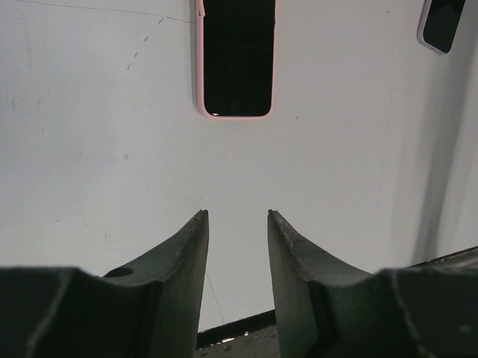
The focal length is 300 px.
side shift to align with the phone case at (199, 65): 1.3 inches to the left
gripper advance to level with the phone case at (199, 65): 6.2 inches
